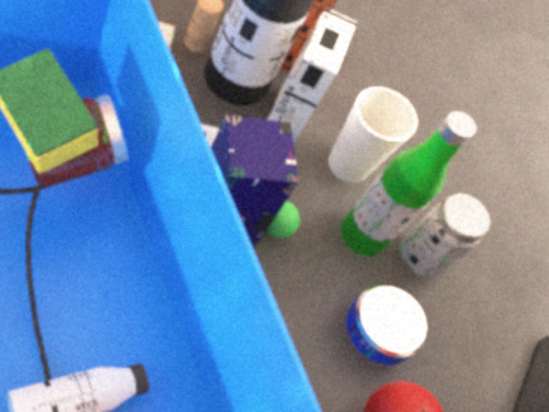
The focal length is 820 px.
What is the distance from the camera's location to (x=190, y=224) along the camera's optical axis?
31.08 inches

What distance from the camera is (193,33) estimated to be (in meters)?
1.048

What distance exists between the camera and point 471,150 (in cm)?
114.2

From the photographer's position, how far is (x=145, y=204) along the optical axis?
898 mm

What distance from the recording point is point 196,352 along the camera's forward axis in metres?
0.840

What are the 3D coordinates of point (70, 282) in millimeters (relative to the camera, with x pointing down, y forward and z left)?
(82, 850, 217)

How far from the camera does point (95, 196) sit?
91.1 centimetres

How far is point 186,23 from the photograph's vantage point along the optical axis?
1093 mm

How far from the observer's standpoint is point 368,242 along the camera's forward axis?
97.0 centimetres

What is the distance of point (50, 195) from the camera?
0.893 m
